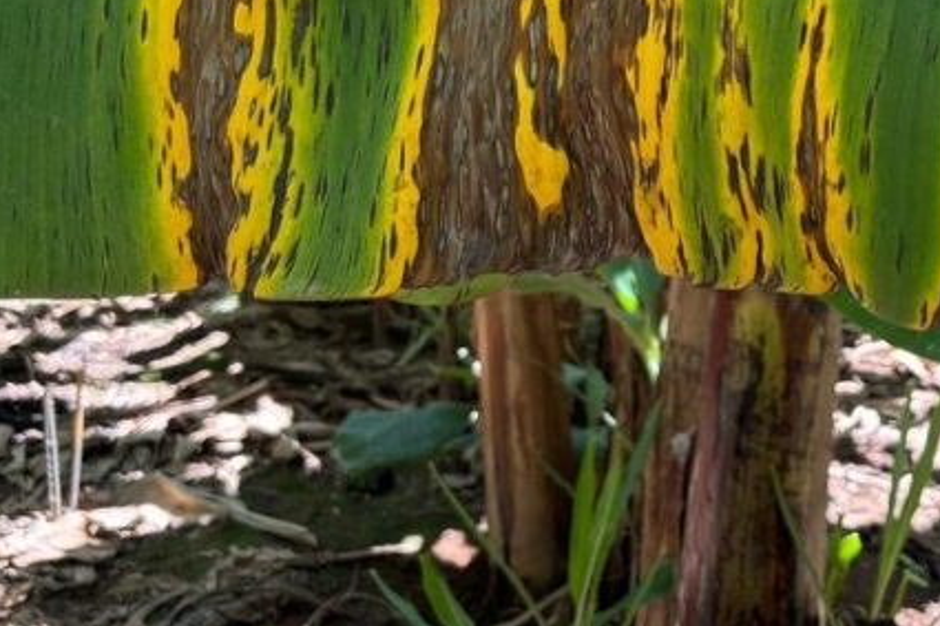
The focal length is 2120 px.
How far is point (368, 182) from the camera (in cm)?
212.5
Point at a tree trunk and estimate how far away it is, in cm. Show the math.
Location: (525, 432)
Edges: (514, 295), (536, 589)
Size in the image = √((536 - 514)² + (589 - 295)²) = 295 px
Real size ≈ 57.1 cm
Depth = focal length · real size / size in the image = 2120 · 57.1 / 295 = 410.3 cm
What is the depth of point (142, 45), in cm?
223.6
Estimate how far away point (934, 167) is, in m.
1.894
